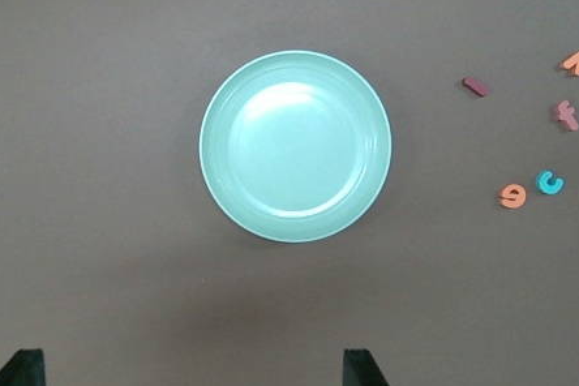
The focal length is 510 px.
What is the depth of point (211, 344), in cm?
56.1
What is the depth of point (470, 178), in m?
0.540
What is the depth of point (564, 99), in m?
0.531
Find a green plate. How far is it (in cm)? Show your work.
Location: (296, 131)
Endpoints: (200, 146), (390, 146)
Apparent span = 390 − 200 = 190 px
Physical span ≈ 19.5 cm
Distance = focal length × physical span ÷ apparent span = 510 × 19.5 ÷ 190 = 52.3 cm
